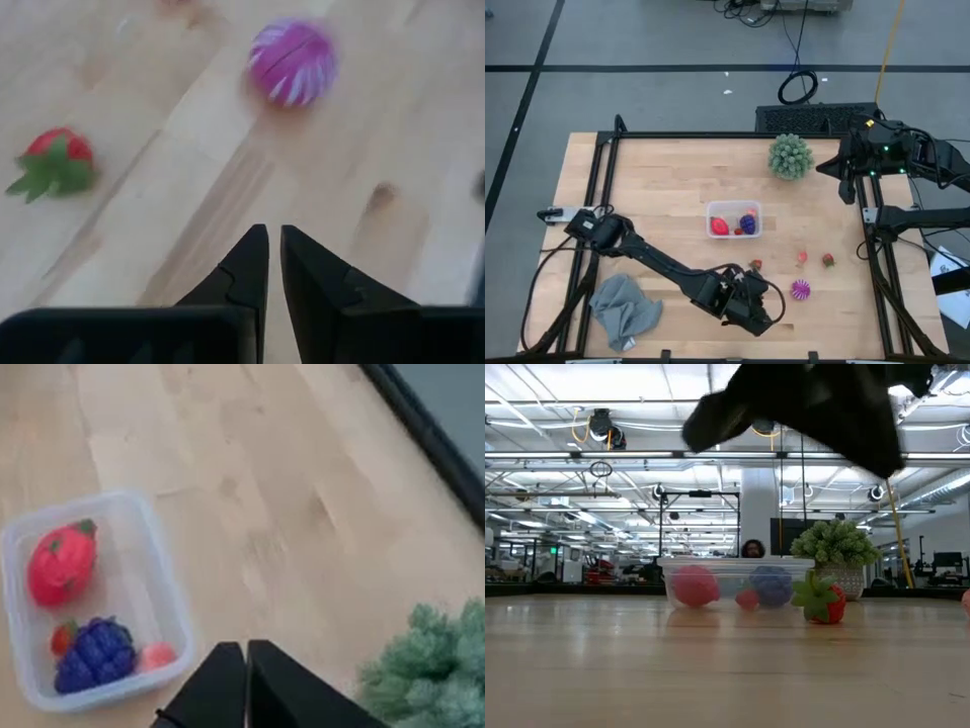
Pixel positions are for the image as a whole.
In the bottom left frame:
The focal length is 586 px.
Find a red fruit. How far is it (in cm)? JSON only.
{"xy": [60, 562], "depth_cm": 45.0}
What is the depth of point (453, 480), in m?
0.515
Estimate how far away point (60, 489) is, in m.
0.552
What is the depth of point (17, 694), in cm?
43.8
